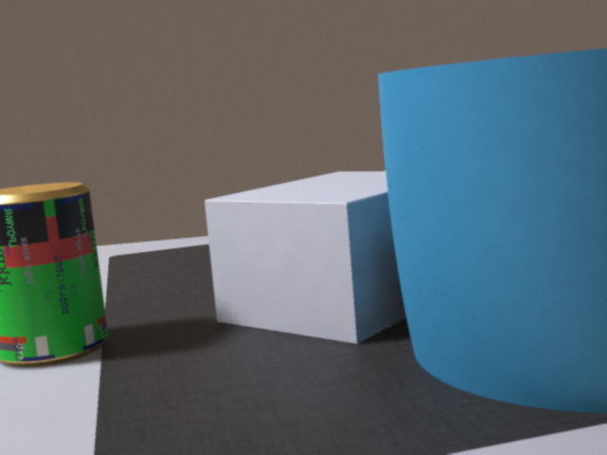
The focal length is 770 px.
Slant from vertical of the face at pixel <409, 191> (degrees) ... 2°
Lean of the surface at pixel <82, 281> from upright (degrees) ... 0°
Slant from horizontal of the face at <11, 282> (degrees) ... 90°
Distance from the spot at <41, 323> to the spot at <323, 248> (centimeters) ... 18.3 cm
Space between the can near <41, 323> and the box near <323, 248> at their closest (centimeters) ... 7.6 cm
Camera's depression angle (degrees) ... 9°
